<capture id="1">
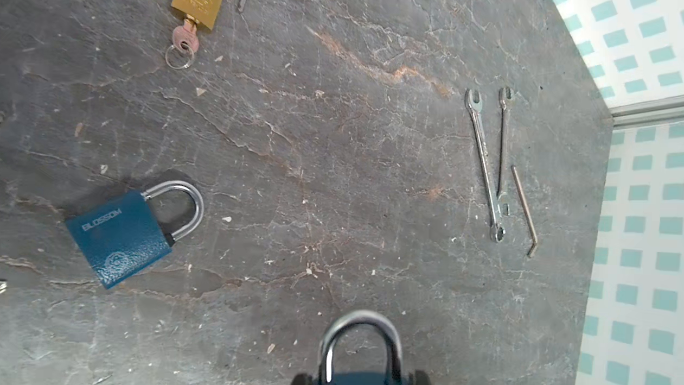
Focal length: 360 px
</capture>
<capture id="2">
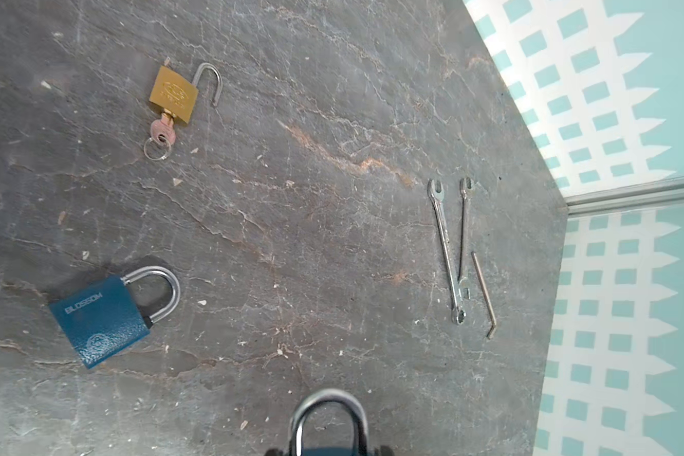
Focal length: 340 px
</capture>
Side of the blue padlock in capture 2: left.
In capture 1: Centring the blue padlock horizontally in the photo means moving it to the right.
